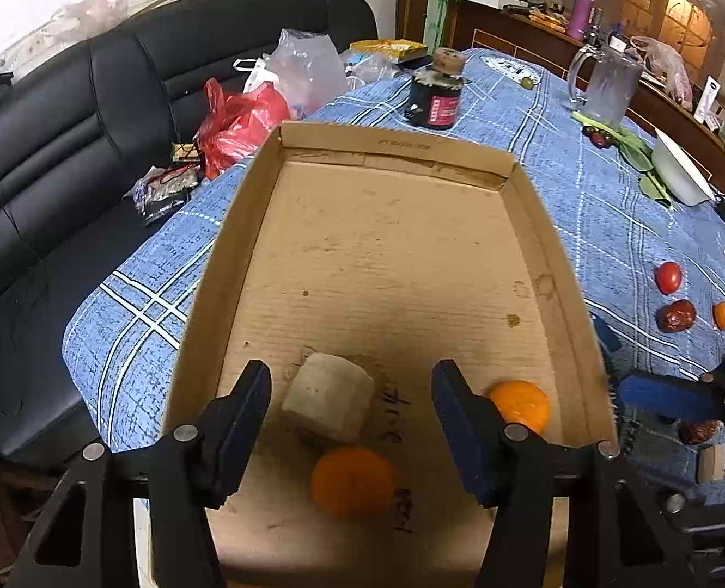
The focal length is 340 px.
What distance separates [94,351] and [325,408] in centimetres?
15.5

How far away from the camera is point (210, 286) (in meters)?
0.153

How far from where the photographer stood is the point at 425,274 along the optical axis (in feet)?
0.685

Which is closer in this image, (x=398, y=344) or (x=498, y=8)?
(x=398, y=344)

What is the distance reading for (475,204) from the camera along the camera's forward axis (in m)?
0.257

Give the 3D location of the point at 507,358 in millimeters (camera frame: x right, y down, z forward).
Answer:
(85, 38, 182)

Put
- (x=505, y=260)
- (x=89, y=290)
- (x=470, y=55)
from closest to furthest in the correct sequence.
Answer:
(x=505, y=260) < (x=470, y=55) < (x=89, y=290)

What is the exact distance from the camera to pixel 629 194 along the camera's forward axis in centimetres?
30.9

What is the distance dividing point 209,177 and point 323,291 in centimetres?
64.3

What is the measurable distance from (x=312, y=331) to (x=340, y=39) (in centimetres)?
122.5

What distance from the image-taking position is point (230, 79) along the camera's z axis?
78.9 centimetres

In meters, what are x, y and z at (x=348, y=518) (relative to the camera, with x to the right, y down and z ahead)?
(-0.005, 0.090, 0.112)

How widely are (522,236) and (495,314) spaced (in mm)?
80

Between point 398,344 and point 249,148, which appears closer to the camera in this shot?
point 398,344

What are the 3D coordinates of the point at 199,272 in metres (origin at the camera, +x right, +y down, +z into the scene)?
(-0.100, -0.012, 0.188)

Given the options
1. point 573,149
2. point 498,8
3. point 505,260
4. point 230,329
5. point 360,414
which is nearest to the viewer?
point 360,414

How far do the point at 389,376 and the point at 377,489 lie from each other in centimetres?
6.2

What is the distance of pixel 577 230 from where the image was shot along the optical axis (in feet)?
0.856

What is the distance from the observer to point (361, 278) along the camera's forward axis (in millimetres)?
201

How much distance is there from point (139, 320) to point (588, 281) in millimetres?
321

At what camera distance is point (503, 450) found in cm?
7.2

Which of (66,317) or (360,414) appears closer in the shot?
(360,414)

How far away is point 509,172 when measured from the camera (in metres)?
0.256
